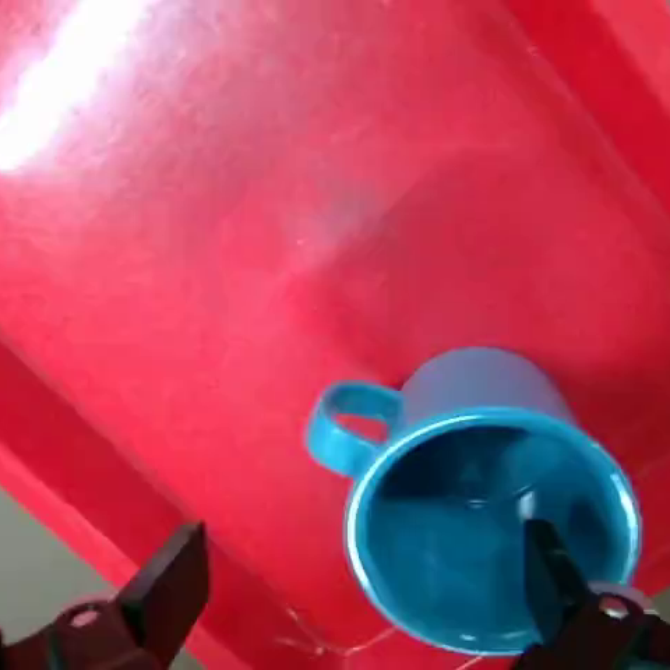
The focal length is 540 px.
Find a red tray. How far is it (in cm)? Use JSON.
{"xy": [228, 208], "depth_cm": 18.8}
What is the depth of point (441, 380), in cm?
16.7
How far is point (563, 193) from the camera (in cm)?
17.6
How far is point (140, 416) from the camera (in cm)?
21.7
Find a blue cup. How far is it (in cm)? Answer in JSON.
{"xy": [486, 452], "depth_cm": 20.3}
